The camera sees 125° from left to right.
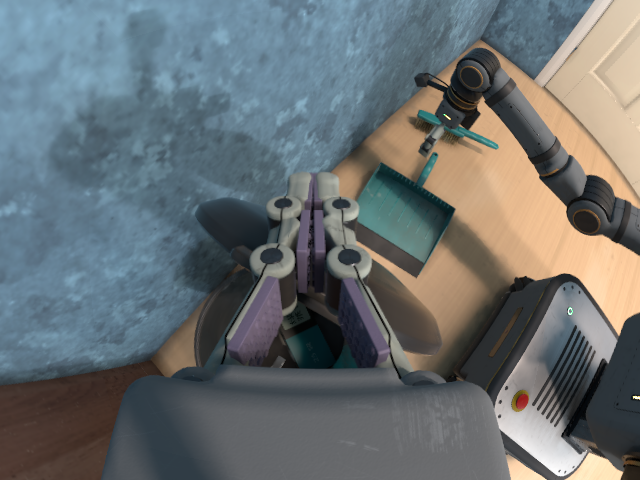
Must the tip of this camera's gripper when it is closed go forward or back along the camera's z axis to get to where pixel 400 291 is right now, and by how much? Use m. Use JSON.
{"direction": "forward", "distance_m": 0.052}

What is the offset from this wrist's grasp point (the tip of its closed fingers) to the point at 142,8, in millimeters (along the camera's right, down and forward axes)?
(-129, -157, 3)

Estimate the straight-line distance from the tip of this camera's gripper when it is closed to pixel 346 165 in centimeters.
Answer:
71.6

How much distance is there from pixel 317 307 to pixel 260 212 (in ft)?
0.305

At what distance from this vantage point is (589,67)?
701 millimetres

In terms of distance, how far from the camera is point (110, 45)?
14.6cm

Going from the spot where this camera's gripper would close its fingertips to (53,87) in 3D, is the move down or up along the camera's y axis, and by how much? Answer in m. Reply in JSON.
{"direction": "up", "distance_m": 0.095}

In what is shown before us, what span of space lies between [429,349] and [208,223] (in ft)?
0.544

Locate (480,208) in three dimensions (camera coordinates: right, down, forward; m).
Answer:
(0.487, -0.096, 0.799)

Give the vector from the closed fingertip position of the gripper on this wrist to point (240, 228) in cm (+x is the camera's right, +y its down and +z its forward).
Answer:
(-4.3, 0.8, 2.9)

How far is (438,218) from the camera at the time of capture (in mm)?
784

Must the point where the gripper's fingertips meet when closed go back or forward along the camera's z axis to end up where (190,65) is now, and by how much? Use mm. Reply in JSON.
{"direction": "forward", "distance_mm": 85}

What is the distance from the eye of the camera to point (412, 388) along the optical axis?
0.050 m

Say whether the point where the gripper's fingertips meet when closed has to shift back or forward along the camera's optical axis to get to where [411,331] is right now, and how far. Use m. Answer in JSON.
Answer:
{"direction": "forward", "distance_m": 0.024}

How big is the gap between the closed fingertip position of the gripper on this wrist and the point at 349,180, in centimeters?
69.4

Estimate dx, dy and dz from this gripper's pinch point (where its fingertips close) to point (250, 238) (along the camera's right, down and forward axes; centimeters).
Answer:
(-3.5, 1.4, 2.2)

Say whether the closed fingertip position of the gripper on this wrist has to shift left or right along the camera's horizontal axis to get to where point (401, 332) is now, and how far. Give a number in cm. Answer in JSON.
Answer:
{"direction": "right", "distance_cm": 4.9}

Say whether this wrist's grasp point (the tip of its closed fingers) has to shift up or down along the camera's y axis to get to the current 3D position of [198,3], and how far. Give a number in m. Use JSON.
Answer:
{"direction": "up", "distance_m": 0.183}

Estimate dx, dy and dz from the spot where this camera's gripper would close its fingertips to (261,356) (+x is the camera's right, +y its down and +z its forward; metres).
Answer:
(-0.015, 0.052, -0.053)

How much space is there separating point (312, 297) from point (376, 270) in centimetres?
8.4
